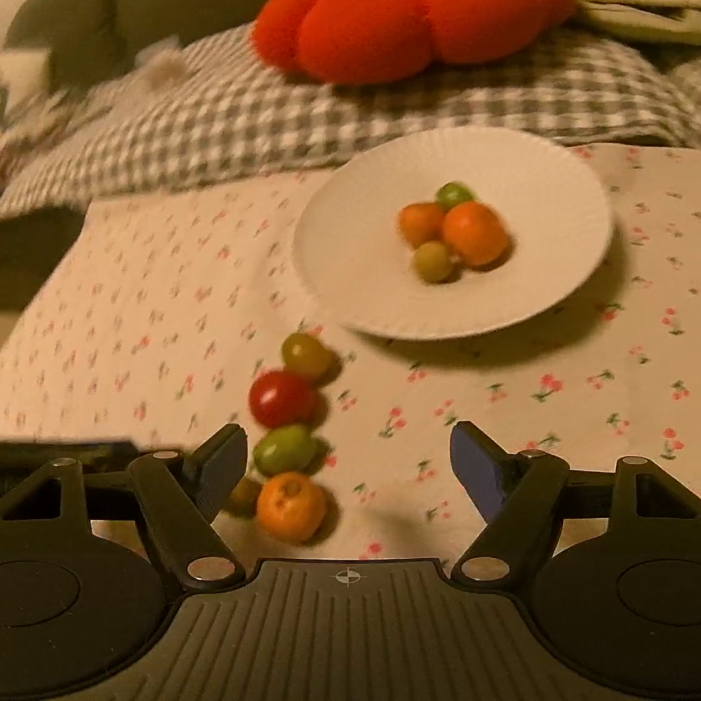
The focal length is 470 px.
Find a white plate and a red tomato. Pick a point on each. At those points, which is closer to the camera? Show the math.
White plate: at (349, 237), depth ≈ 33.3 cm
Red tomato: at (280, 398), depth ≈ 25.5 cm
Compare the depths: 25.5 < 33.3
Answer: red tomato
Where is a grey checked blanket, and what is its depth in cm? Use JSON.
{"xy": [285, 112], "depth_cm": 44.5}
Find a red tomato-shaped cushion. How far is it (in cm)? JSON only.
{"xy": [411, 12], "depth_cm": 34.0}
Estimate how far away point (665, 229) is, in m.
0.280
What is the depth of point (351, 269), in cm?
31.2
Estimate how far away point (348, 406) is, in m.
0.270
